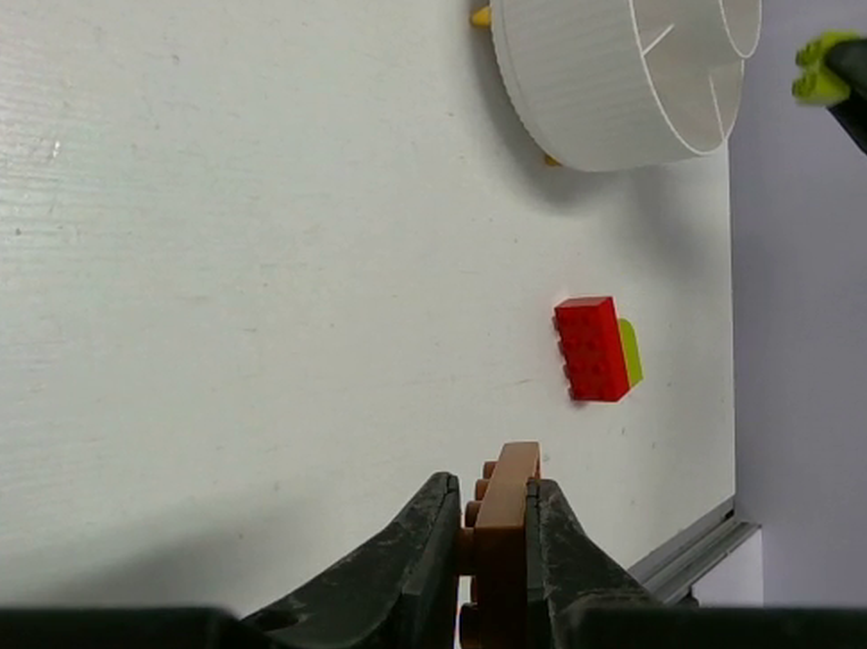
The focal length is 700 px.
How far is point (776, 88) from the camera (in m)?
0.678
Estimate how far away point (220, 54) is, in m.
0.254
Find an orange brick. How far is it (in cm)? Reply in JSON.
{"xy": [501, 578], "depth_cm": 12.4}
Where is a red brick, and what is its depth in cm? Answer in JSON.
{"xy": [587, 345], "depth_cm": 43.2}
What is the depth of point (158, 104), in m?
0.237
